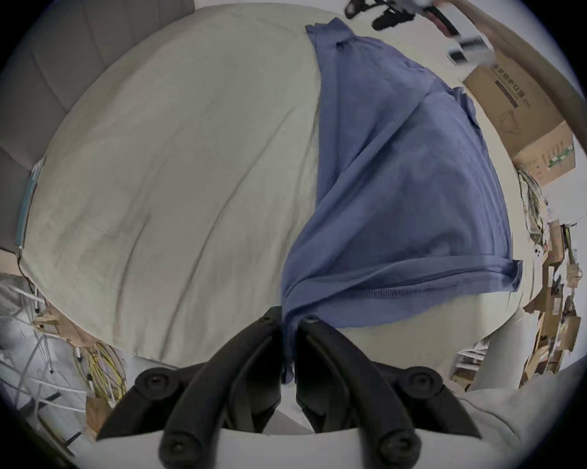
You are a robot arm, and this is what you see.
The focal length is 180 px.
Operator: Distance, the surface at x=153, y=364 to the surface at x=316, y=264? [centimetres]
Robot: around 16.3 cm
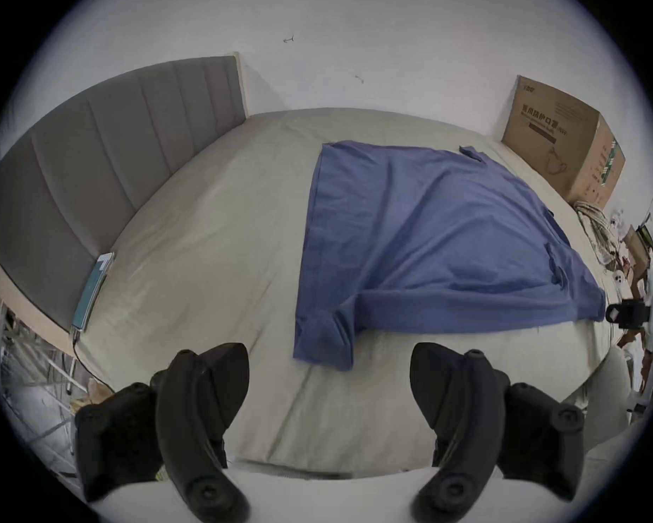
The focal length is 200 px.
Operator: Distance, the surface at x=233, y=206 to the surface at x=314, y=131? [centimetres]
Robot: around 40.6 cm
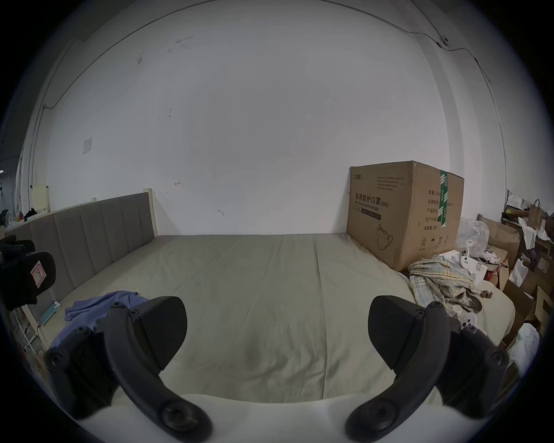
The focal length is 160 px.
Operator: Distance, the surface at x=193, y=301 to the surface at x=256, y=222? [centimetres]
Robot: around 73.8 cm
